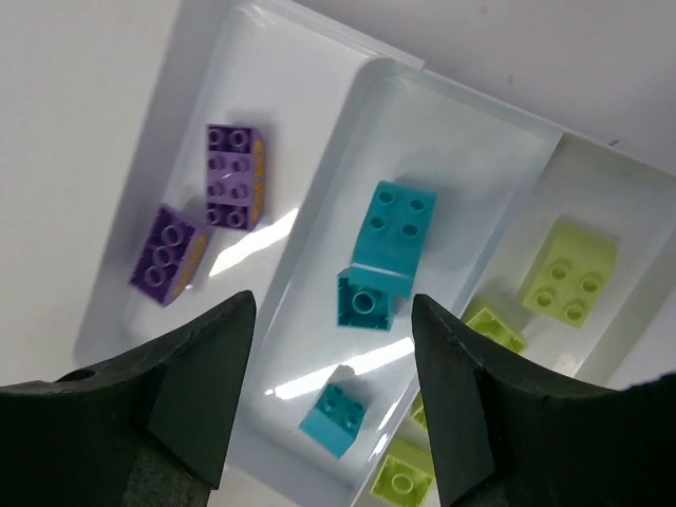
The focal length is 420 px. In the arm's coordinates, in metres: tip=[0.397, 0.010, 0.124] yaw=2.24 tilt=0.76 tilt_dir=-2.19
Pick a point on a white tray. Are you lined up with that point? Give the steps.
White tray: at (351, 115)
Going straight down, the gripper lands at: (367, 271)
Error right in the image ≈ -0.016 m
Error up in the image ≈ 0.079 m
Image right, in the arm's axes = (cos(yaw), sin(yaw)) = (cos(2.24), sin(2.24)) = (-0.620, 0.784)
Image up, in the arm's axes = (-sin(yaw), cos(yaw)) = (-0.784, -0.620)
Move = error right × image right + error up × image up = -0.016 × (-0.620, 0.784) + 0.079 × (-0.784, -0.620) = (-0.052, -0.062) m
Target = tip + move = (0.397, 0.010) + (-0.052, -0.062) = (0.345, -0.052) m
Distance to move = √((-0.052)² + (-0.062)²) = 0.081 m
Lined up (within 0.02 m)? 0.081 ≥ 0.02, so no
